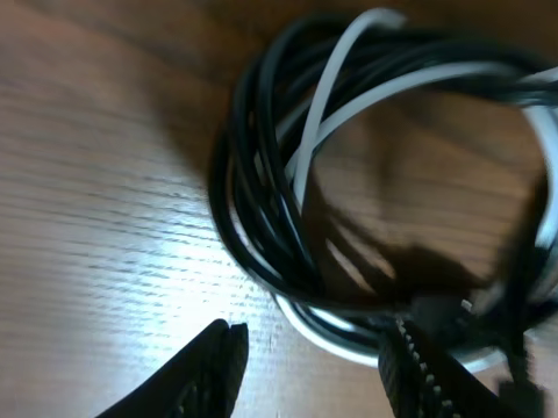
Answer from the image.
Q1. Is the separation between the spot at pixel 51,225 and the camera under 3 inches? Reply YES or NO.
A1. NO

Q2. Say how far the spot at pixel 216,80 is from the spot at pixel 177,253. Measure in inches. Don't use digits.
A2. two inches

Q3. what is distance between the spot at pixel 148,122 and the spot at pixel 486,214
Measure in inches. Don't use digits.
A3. four inches

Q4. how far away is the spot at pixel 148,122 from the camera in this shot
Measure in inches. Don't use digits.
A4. four inches

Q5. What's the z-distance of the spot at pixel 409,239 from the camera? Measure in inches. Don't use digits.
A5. five inches

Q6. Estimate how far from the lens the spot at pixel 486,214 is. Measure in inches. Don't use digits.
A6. five inches

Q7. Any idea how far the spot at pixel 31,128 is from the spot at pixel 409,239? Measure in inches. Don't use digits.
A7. five inches

